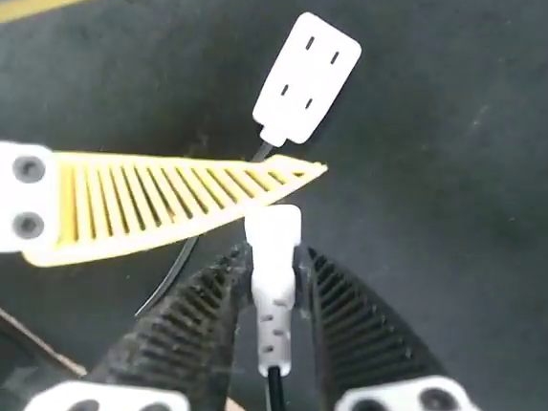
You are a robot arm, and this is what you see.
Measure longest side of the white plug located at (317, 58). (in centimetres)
6.0 cm
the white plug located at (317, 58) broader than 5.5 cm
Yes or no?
No
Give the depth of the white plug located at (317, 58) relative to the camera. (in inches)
7.9 in
